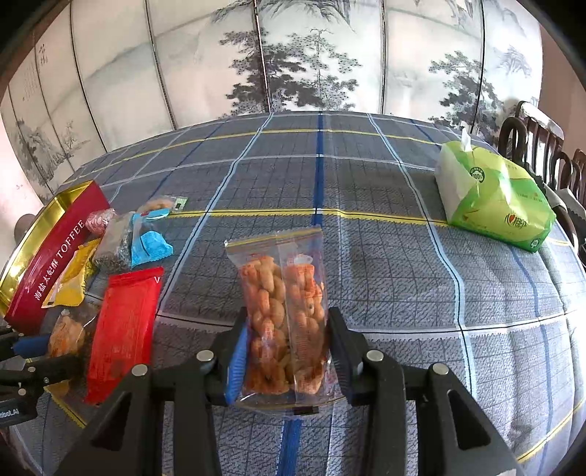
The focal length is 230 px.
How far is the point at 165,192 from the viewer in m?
0.241

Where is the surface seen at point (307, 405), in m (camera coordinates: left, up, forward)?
(-0.009, -0.071, 0.088)

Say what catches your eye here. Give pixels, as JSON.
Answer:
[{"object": "tissue pack", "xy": [491, 194]}]

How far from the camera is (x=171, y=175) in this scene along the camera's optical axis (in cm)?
27.1

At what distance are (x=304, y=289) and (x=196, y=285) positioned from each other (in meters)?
0.084

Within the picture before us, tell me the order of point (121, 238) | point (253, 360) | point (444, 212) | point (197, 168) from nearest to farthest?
point (253, 360), point (121, 238), point (444, 212), point (197, 168)

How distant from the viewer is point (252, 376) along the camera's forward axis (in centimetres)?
9.5

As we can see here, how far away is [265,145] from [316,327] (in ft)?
0.905

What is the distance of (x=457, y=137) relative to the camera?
331 millimetres

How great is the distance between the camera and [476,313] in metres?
0.109

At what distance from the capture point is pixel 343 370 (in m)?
0.076

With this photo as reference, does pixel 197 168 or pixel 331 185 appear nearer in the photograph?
pixel 331 185

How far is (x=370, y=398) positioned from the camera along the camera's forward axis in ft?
0.204

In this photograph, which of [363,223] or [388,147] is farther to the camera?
[388,147]

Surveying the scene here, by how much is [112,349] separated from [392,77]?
3.629 feet

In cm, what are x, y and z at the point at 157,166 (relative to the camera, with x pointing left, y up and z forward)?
(21.9, 14.6, 30.9)

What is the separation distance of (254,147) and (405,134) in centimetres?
25.8

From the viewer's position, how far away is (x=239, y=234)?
179 mm
